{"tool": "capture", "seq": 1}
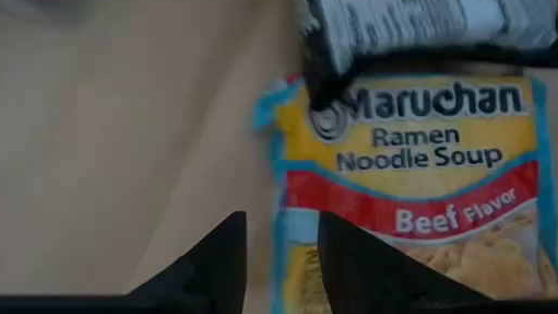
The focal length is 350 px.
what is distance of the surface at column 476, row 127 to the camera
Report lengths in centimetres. around 16.5 cm
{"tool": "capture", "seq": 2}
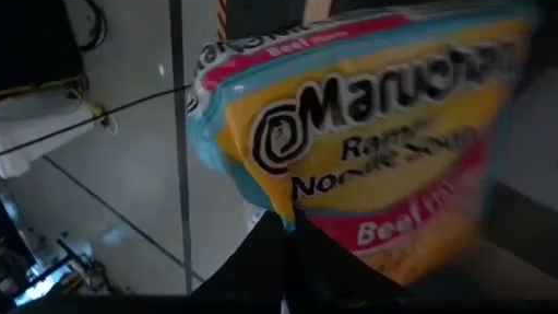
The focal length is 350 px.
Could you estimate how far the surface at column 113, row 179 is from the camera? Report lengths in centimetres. around 254.5 cm
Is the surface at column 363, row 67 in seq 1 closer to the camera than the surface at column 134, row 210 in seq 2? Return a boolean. true
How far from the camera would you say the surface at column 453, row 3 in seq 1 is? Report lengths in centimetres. around 14.8 cm
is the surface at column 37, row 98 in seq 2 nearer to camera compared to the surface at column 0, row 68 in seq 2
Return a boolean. false
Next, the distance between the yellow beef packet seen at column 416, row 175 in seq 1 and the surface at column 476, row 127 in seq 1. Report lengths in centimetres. around 3.7 cm
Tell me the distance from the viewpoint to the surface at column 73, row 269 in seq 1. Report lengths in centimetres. around 16.8 cm
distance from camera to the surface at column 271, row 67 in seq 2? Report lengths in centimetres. around 9.2 cm
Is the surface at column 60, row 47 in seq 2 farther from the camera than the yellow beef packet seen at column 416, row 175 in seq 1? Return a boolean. true
